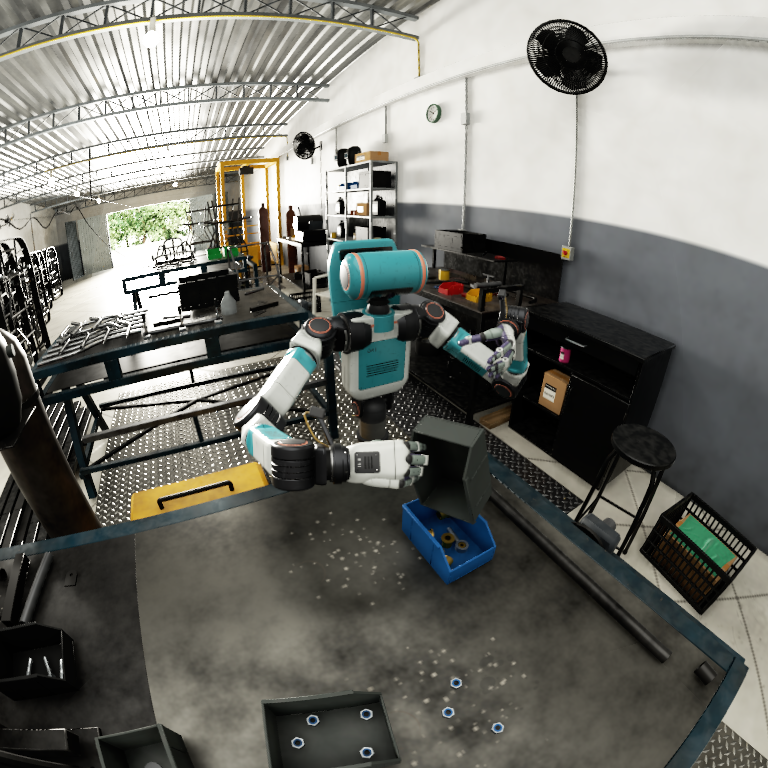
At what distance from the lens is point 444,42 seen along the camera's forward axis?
9.109 feet

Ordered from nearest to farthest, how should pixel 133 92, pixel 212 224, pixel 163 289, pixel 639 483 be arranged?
pixel 639 483 < pixel 133 92 < pixel 212 224 < pixel 163 289

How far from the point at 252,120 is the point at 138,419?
24.591 ft

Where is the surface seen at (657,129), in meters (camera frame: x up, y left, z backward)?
(1.580, -1.698, -1.556)

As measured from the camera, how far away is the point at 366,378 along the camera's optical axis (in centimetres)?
120.3

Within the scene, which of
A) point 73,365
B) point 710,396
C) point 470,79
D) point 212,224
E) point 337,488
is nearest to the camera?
point 337,488

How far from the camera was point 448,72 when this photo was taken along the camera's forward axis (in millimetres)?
2826

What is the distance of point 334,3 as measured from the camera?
250.0 cm

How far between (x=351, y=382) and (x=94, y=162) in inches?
433.74

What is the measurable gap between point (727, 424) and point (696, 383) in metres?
0.337

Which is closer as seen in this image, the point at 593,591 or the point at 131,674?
the point at 131,674

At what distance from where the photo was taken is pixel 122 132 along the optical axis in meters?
5.319

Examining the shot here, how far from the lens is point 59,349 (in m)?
1.773

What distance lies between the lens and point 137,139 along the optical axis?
6.146 meters

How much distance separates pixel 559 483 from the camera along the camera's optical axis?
7.320 ft

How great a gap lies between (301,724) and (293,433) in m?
2.417

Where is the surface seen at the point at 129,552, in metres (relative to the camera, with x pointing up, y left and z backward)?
(-0.376, 0.569, -0.662)

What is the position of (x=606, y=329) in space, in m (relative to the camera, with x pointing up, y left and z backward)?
(0.337, -1.378, -2.070)

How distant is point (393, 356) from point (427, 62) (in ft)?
12.843

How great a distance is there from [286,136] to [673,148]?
851.7cm

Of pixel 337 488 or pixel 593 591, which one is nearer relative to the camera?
pixel 593 591

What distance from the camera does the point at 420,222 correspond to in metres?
4.049

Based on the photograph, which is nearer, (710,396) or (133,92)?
(710,396)
